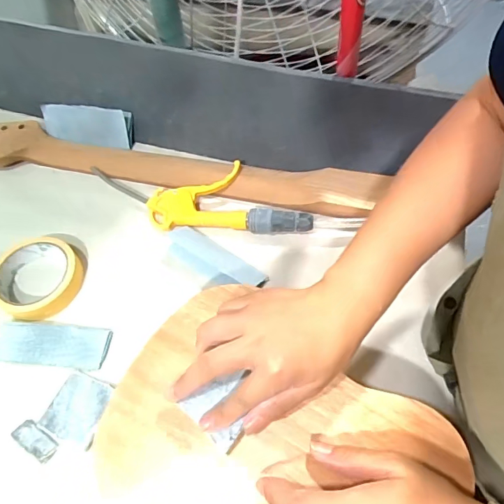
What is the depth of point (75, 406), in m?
0.397
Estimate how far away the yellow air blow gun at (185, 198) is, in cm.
52.1
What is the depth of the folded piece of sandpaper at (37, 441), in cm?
38.5
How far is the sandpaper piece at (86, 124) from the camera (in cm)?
58.2
